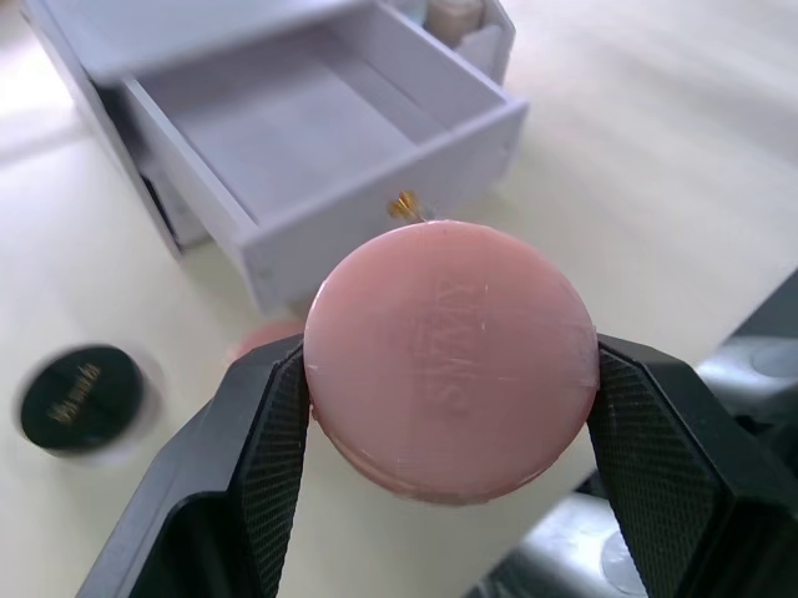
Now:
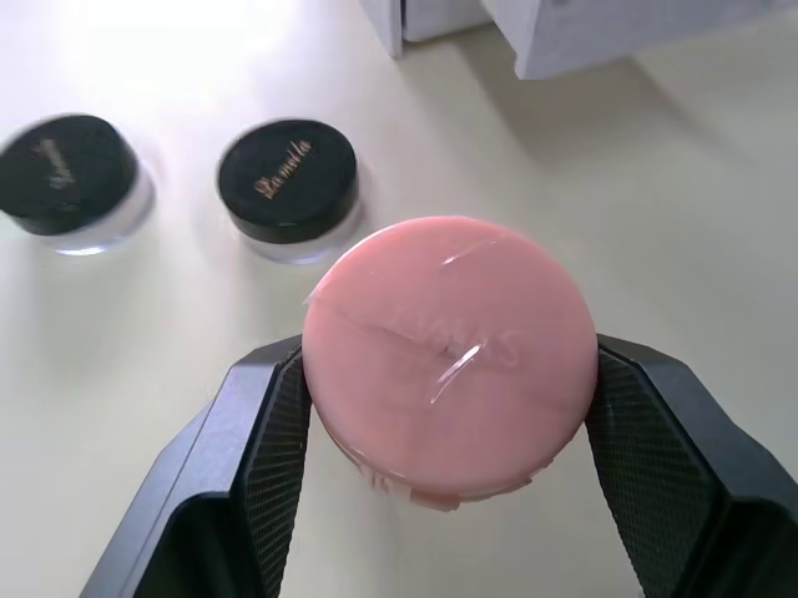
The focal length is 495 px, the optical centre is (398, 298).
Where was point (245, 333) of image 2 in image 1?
[46, 546]
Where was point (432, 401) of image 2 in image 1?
moved
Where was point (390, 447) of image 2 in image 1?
moved
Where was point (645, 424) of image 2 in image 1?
on the gripper
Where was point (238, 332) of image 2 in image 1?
[40, 547]
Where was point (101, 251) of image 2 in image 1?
out of view
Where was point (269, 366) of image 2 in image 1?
on the gripper
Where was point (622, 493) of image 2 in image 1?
on the gripper
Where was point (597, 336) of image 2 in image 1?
on the gripper
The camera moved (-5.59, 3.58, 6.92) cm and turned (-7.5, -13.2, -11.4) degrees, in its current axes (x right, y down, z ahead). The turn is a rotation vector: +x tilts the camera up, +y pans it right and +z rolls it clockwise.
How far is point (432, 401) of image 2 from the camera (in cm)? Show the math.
Same point in image 1: it moved, so can't triangulate
Depth ≈ 7.9 cm
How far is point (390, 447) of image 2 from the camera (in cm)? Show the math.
Same point in image 1: it moved, so can't triangulate
Depth ≈ 7.7 cm
